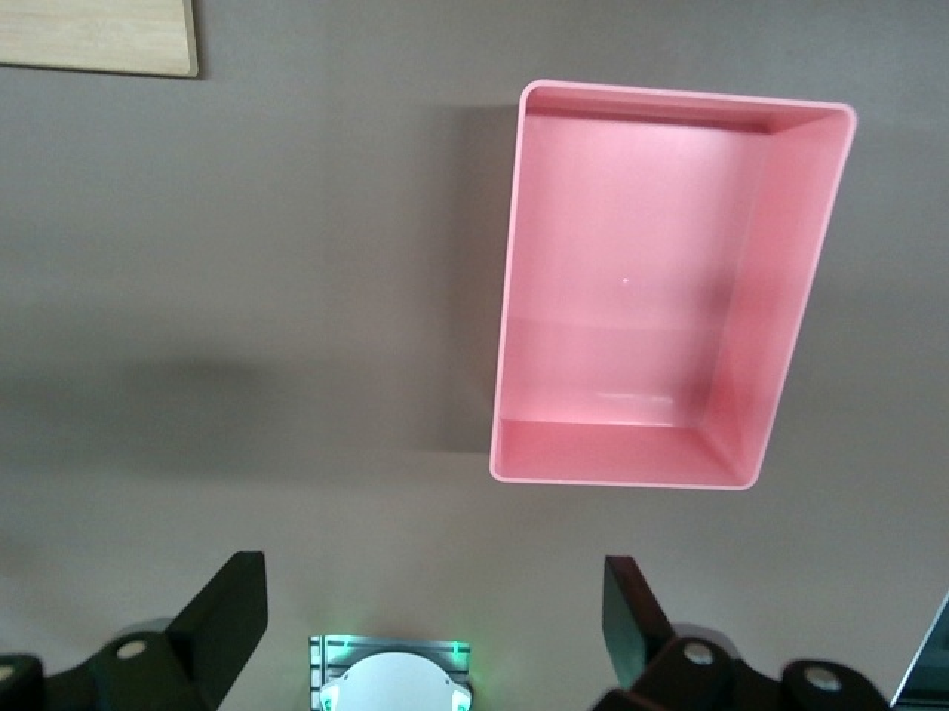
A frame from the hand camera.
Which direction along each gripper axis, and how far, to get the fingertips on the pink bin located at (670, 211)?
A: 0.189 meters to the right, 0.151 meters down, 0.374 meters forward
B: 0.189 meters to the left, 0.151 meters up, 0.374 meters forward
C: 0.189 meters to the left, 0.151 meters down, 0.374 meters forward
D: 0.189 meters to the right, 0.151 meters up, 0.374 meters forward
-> D: 0.189 meters to the right, 0.151 meters up, 0.374 meters forward
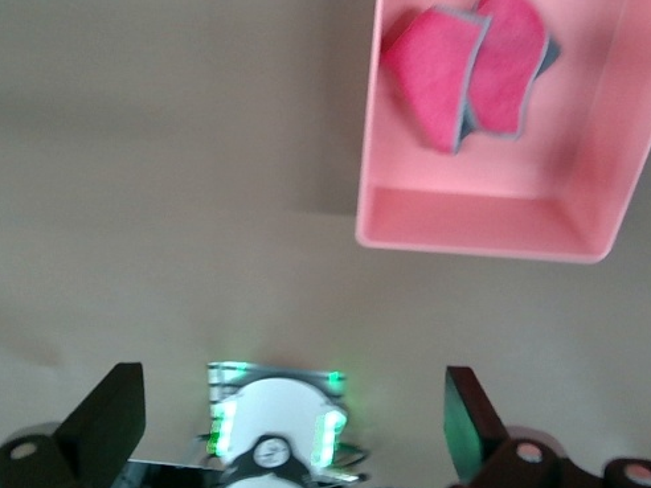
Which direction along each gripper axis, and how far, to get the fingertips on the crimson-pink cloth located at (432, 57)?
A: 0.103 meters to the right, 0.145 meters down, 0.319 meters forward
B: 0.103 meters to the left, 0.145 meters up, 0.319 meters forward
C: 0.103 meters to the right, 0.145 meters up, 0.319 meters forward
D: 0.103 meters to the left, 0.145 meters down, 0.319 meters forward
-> C: 0.103 meters to the right, 0.145 meters up, 0.319 meters forward
